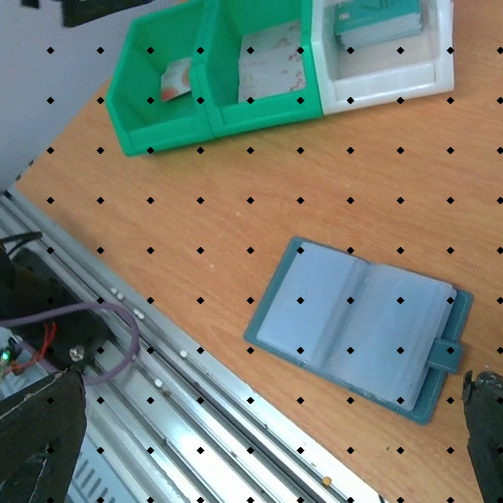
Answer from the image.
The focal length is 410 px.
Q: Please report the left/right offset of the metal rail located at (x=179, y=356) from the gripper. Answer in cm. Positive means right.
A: -9
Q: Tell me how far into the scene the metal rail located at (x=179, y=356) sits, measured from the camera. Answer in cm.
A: 38
